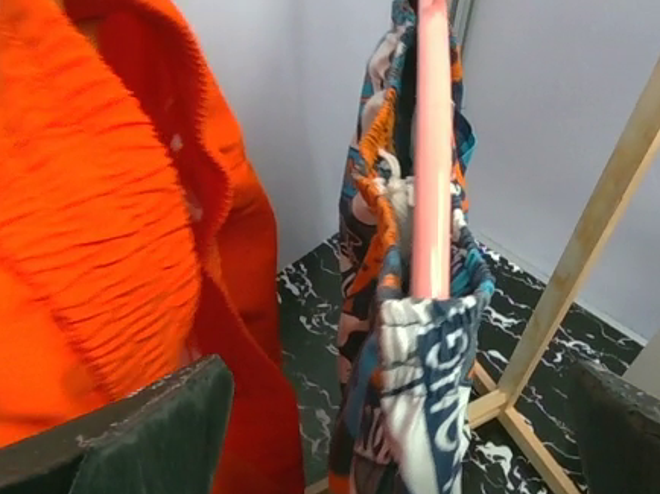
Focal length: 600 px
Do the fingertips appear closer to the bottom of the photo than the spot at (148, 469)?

No.

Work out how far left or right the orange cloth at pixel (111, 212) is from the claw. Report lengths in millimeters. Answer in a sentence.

I need to move sideways to line up with the orange cloth at pixel (111, 212), and the move is 71 mm left.

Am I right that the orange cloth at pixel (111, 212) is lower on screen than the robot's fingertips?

No.

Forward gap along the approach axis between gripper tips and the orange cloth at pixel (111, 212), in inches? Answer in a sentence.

For the fingertips to be even with the orange cloth at pixel (111, 212), the arm must advance 1.0 in.

